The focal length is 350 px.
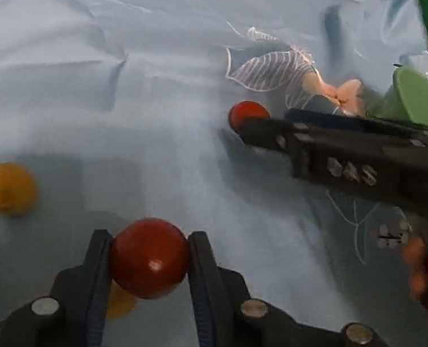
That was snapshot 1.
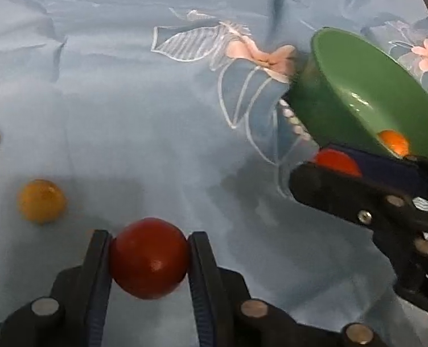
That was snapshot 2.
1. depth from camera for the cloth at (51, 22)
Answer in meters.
The cloth at (51, 22) has a depth from the camera of 0.263 meters.
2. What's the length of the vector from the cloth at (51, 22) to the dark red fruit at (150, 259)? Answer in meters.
The distance from the cloth at (51, 22) to the dark red fruit at (150, 259) is 0.257 meters.
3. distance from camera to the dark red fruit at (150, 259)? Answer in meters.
The dark red fruit at (150, 259) has a depth from the camera of 0.104 meters.
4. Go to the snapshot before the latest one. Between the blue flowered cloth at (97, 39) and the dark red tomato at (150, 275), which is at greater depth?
Seen from the camera, of the blue flowered cloth at (97, 39) and the dark red tomato at (150, 275) the further one is the blue flowered cloth.
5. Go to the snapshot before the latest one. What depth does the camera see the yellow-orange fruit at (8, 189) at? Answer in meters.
The yellow-orange fruit at (8, 189) appears at a camera distance of 0.134 meters.
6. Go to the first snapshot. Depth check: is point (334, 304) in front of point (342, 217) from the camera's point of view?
Yes
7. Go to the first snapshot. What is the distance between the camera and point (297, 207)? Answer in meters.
From the lens, point (297, 207) is about 0.239 meters away.
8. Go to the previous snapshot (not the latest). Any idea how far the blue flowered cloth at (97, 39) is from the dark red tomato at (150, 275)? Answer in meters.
From the blue flowered cloth at (97, 39) to the dark red tomato at (150, 275) it is 0.160 meters.
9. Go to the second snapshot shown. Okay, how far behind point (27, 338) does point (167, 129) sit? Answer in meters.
The depth offset of point (167, 129) relative to point (27, 338) is 0.214 meters.
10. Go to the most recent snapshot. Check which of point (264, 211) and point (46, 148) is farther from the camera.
Of the two, point (264, 211) and point (46, 148), the farther is point (264, 211).
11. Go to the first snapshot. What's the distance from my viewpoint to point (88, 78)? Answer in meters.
Point (88, 78) sits 0.189 meters from the camera.
